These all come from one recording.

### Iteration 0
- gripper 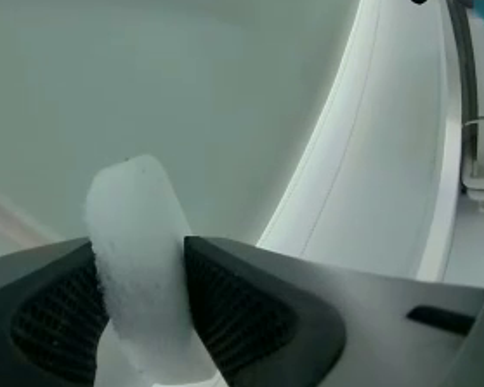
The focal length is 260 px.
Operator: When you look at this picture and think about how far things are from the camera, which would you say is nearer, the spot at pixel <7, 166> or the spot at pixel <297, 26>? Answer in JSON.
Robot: {"answer": "spot at pixel <7, 166>"}

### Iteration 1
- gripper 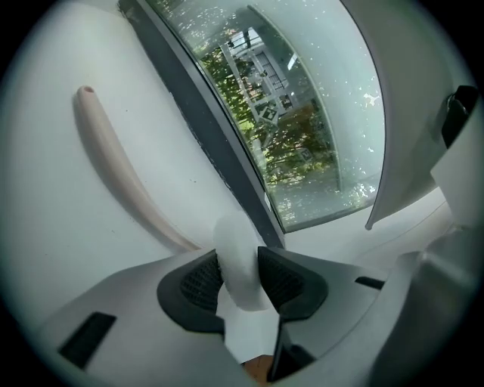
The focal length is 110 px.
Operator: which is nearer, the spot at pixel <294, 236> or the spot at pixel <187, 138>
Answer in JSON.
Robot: {"answer": "spot at pixel <187, 138>"}
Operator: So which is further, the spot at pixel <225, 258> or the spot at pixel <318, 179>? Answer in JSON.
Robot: {"answer": "spot at pixel <318, 179>"}
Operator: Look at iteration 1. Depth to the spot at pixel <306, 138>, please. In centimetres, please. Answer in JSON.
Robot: {"answer_cm": 27.1}
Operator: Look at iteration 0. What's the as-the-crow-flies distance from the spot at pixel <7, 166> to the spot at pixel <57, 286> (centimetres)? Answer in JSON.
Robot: {"answer_cm": 18.7}
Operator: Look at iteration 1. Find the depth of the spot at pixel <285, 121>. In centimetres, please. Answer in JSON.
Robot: {"answer_cm": 25.7}
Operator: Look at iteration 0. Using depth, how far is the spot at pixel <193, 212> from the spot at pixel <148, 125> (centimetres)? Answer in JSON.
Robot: {"answer_cm": 12.6}
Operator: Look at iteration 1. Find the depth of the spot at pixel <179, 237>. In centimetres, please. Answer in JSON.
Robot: {"answer_cm": 9.9}
